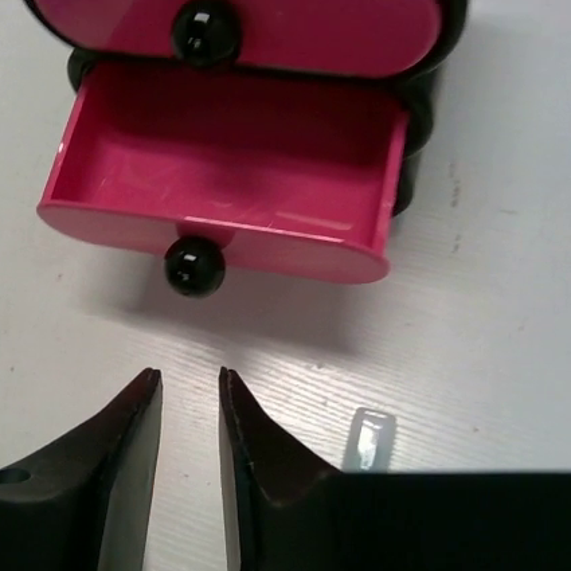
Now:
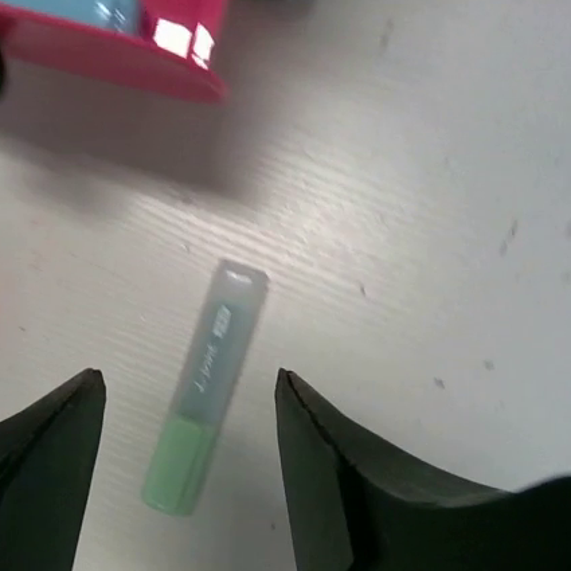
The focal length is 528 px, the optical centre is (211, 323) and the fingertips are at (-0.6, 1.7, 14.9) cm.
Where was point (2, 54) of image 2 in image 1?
[224, 259]
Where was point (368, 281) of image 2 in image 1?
[479, 421]
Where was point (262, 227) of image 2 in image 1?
[384, 383]
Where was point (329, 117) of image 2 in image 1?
[425, 299]
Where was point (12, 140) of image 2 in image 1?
[179, 324]
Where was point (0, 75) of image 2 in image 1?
[223, 273]
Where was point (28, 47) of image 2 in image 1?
[242, 254]
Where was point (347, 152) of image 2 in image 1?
[443, 324]
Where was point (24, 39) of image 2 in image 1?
[240, 248]
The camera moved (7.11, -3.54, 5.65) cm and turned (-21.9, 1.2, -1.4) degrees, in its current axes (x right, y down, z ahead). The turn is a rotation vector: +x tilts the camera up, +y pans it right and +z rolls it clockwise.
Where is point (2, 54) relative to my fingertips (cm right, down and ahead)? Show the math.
Same point in image 1: (224, 259)
Lens distortion: small
Without the rotation = (224, 259) rotated by (21.9, -1.2, 1.4) degrees = (218, 33)
Disparity in x = 218 - 2 = 216 px
Pixels from centre = 218 - 211 = 7 px
Depth = (focal length · move right - pixels from centre · move ahead) / disparity = (528 · 7.11 - 7 · 5.65) / 216 = (3754.08 - 39.55) / 216 = 3714.53 / 216 = 17.2 cm
Right of the camera ≈ -6.9 cm
Down from the camera ≈ -8.9 cm
From the fingertips = (right, down, depth) - fingertips = (-6.9, -8.9, 17.2) - (-0.6, 1.7, 14.9) = (-6.3, -10.6, 2.3) cm
Between the fingers? no
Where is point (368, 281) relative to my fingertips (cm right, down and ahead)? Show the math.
Same point in image 1: (479, 421)
Lens distortion: small
Without the rotation = (479, 421) rotated by (21.9, -1.2, 1.4) degrees = (465, 223)
Disparity in x = 465 - 368 = 97 px
Pixels from centre = 465 - 211 = 254 px
Depth = (focal length · move right - pixels from centre · move ahead) / disparity = (528 · 7.11 - 254 · 5.65) / 97 = (3754.08 - 1435.1) / 97 = 2318.98 / 97 = 23.9 cm
Right of the camera = (x - centre x) · depth / focal length = (368 - 211) · 23.9 / 528 = 7.1 cm
Down from the camera = (y - centre y) · depth / focal length = (281 - 323) · 23.9 / 528 = -1.9 cm
From the fingertips = (right, down, depth) - fingertips = (7.1, -1.9, 23.9) - (-0.6, 1.7, 14.9) = (7.7, -3.6, 9.0) cm
Between the fingers? no
